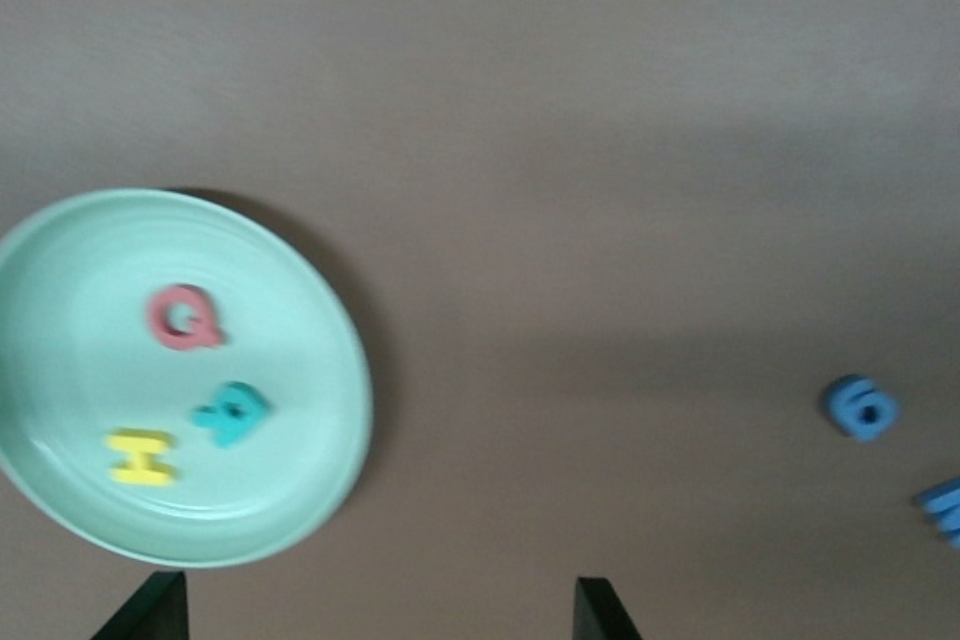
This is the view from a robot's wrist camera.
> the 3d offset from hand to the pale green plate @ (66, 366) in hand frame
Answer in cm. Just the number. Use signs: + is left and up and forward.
17.6, 4.4, 18.0
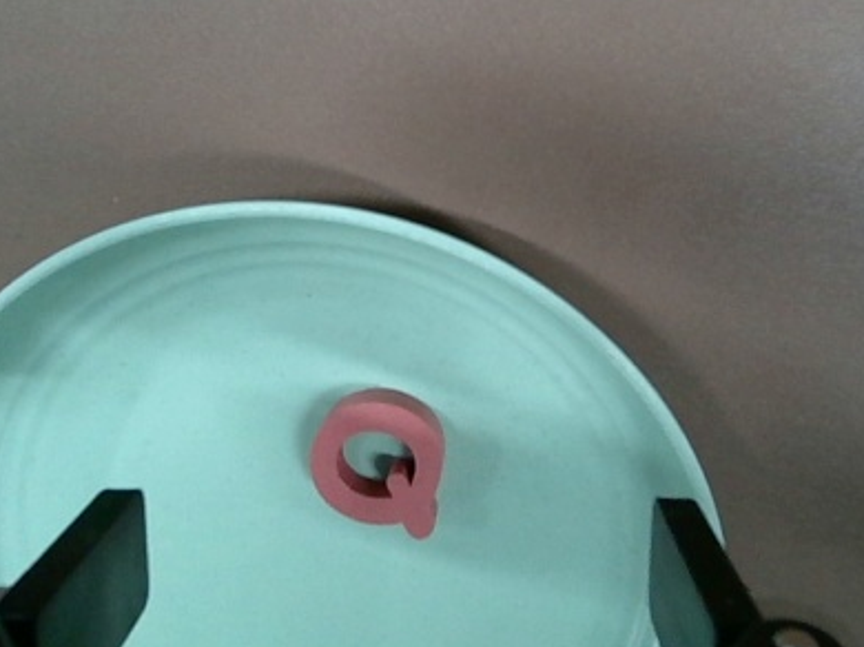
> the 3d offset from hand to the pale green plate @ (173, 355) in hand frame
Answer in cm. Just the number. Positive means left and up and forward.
5.8, 2.4, 4.8
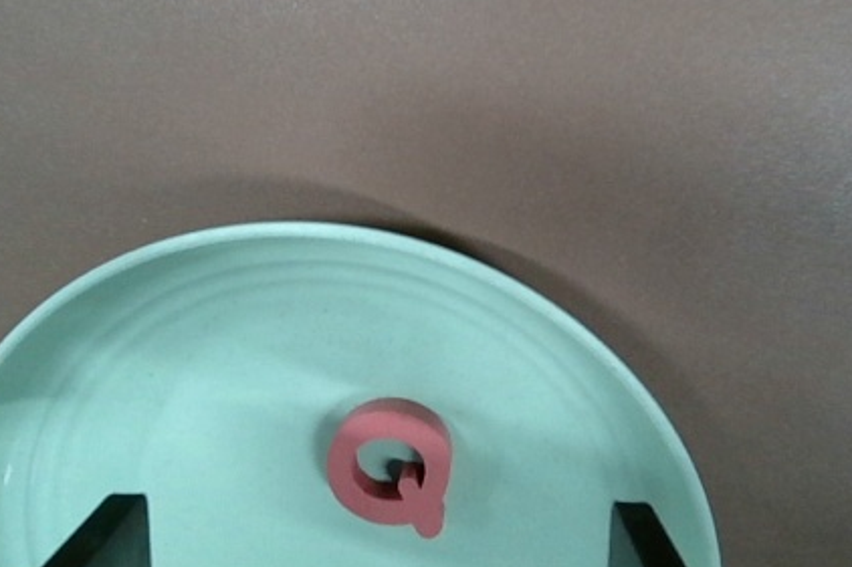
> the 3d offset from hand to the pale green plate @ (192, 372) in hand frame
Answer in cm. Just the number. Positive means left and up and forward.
5.2, 2.5, 4.3
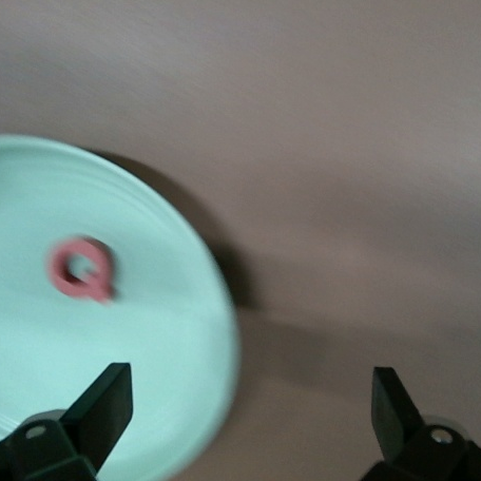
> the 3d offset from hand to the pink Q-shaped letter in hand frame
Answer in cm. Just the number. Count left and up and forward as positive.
8.7, 2.9, 5.3
